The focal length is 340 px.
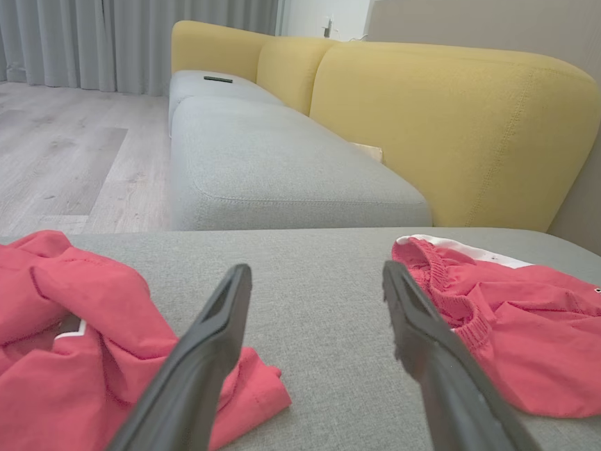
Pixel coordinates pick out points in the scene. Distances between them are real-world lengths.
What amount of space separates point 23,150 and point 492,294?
1967mm

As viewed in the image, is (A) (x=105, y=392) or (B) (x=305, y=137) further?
(B) (x=305, y=137)

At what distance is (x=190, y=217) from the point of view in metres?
0.633

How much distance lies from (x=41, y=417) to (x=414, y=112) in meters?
0.973

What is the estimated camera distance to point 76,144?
1.770m

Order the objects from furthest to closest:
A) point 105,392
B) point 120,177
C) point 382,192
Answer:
point 120,177 > point 382,192 > point 105,392

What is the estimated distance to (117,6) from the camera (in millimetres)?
2995

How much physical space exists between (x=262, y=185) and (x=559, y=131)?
63.5 cm

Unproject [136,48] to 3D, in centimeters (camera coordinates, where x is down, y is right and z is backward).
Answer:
(-160.9, -148.6, -317.8)

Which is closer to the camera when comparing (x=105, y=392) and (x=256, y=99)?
(x=105, y=392)

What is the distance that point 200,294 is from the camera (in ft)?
0.972

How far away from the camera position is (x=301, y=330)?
0.271 metres

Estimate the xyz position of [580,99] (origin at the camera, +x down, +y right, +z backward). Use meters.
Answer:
(-0.266, 0.586, -0.681)

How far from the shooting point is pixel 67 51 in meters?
2.987

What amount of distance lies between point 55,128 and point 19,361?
7.416 feet

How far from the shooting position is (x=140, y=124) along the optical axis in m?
2.304

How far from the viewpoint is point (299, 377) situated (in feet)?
0.756

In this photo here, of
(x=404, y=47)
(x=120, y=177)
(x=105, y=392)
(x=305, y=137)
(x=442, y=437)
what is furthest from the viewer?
(x=120, y=177)

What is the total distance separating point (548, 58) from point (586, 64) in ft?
0.643

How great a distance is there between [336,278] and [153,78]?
11.845 ft

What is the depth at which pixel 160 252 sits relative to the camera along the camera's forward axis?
357 millimetres

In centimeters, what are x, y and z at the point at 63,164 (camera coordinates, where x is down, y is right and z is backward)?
(-26.5, -102.9, -150.7)

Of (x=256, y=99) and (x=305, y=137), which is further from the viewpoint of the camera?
(x=256, y=99)
